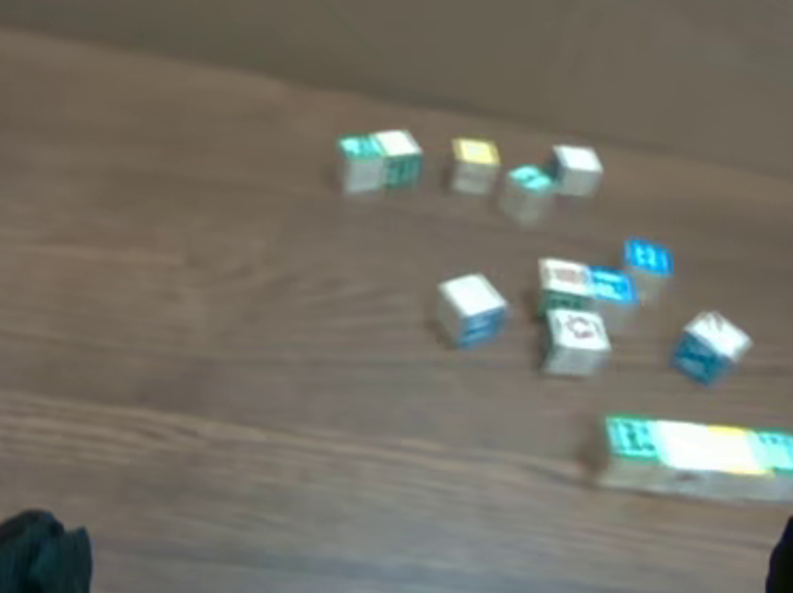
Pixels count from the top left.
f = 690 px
| lateral gap to the white cube near (579, 339) | 4.2 in right. |
| end effector to the white cube near (579, 339) axial | 12.0 in. |
